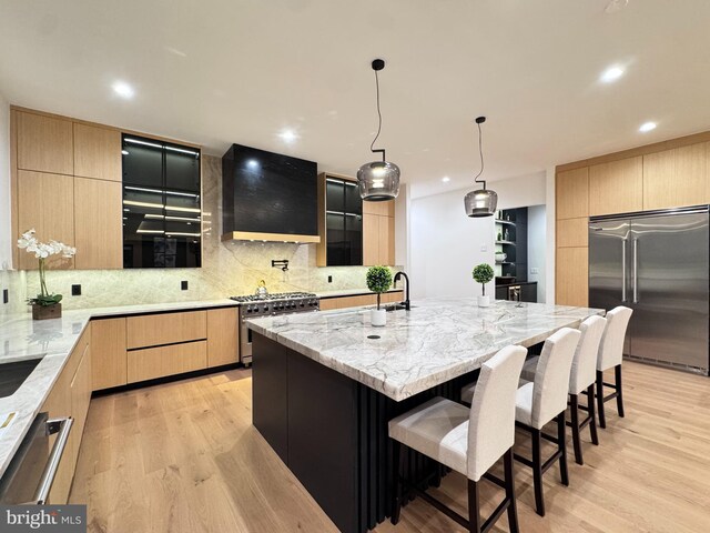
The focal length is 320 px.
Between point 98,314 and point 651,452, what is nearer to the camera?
point 651,452

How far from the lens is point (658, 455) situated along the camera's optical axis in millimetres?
2193

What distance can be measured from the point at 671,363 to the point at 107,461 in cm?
583

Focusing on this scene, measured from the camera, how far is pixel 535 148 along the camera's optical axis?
4141mm

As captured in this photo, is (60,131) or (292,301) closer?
(60,131)

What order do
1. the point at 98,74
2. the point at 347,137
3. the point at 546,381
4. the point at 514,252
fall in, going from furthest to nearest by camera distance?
1. the point at 514,252
2. the point at 347,137
3. the point at 98,74
4. the point at 546,381

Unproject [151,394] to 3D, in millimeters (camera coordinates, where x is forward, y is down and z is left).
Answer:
(3234, 1298, 2062)

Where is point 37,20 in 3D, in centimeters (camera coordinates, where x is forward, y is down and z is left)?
(189, -146, 189)

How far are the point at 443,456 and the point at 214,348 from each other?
313cm

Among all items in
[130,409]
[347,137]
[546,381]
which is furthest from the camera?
[347,137]

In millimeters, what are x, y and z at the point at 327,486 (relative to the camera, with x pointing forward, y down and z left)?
(1688, 1164, 144)

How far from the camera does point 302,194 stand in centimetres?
446

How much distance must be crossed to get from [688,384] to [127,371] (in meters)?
5.92

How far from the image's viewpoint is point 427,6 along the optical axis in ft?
6.00

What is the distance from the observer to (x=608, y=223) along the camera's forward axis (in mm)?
4371

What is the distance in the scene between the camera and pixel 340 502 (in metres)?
1.60

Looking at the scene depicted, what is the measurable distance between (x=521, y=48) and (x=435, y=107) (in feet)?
2.94

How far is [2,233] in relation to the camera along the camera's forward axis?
257cm

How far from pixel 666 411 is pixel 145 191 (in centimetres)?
553

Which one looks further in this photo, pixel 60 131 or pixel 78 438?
pixel 60 131

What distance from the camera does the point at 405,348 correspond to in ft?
5.59

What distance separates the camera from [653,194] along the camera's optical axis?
13.2 feet

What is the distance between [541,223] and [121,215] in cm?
751
